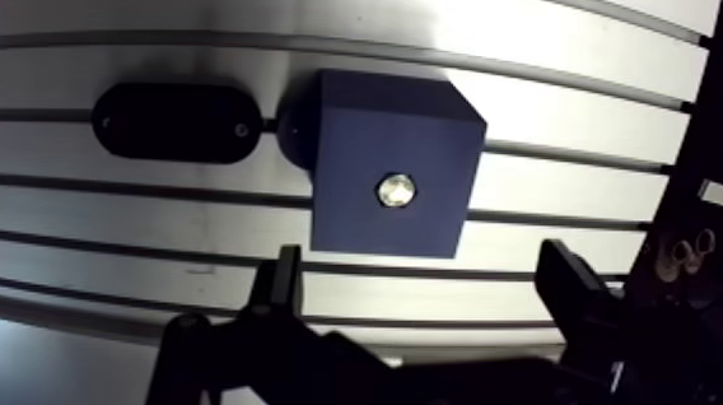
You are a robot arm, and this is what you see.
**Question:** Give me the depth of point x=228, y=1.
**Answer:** I'd estimate 0.240 meters.

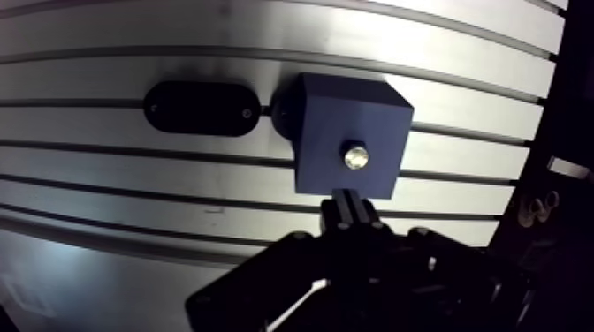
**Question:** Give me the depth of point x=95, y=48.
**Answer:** I'd estimate 0.266 meters.

